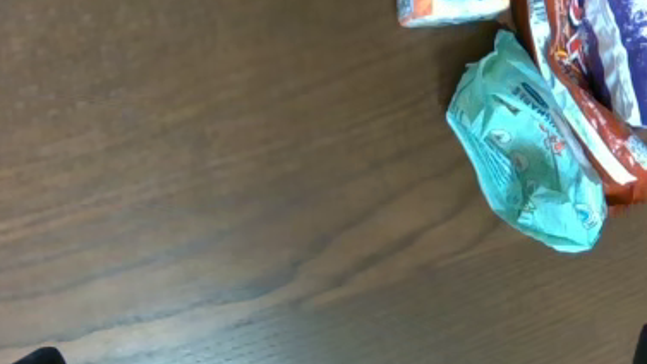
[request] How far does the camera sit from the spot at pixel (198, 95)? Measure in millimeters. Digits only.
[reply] 289
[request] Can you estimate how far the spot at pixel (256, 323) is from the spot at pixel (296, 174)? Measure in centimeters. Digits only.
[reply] 8.3
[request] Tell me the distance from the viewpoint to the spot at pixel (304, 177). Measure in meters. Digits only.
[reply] 0.298
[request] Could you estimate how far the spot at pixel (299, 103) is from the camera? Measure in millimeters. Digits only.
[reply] 295
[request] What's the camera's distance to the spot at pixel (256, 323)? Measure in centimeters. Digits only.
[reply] 29.9
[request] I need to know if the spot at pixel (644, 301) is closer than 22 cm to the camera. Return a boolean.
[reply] false
